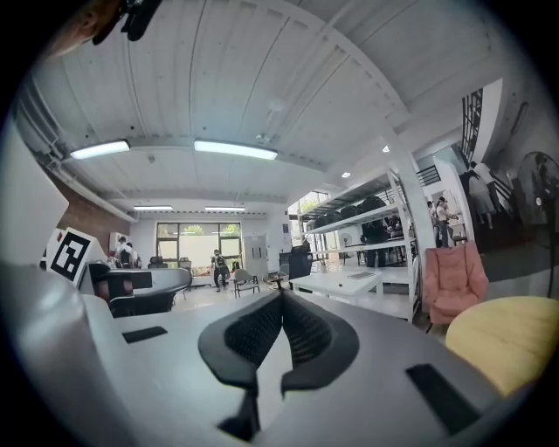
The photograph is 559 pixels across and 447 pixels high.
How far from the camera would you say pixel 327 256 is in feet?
26.476

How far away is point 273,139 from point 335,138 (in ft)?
3.895

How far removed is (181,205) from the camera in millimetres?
4334

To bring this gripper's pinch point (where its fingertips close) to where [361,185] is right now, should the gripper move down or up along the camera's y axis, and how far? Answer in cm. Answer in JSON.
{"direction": "up", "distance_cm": 65.6}

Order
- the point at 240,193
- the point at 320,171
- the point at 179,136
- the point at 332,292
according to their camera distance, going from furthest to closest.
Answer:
1. the point at 240,193
2. the point at 320,171
3. the point at 179,136
4. the point at 332,292

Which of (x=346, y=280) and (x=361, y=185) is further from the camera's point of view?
(x=361, y=185)

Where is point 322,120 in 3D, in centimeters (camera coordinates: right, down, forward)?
(66.3, -173.2, 178.9)

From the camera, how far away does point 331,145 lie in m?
2.358

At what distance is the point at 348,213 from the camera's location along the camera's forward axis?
80.51 inches

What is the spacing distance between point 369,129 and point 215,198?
13.758 ft

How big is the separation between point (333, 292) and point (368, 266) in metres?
1.645

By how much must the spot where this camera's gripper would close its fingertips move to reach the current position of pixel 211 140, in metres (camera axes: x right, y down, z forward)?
(-0.993, -1.284, 1.459)

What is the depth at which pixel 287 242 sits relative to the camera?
6877 mm

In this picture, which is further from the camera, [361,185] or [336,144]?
[336,144]

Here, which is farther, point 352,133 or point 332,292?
point 352,133

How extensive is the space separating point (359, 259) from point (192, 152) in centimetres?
597.4

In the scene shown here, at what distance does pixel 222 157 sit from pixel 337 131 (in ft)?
7.491

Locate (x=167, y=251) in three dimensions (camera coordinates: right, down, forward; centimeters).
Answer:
(-496.7, 105.8, 465.0)

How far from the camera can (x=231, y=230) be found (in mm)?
5993

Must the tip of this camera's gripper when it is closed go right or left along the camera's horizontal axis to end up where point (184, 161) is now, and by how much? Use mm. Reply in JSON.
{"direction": "left", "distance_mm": 2037}

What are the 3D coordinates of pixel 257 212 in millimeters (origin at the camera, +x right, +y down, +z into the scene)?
(-1183, -662, 6215)

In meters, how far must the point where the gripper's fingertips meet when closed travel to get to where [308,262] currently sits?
2.212

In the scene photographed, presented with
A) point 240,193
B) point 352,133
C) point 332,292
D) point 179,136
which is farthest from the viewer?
point 240,193

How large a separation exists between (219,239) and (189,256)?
1.497 meters

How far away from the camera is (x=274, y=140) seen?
2162 mm

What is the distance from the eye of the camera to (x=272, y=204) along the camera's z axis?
532.1cm

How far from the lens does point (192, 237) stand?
5195 millimetres
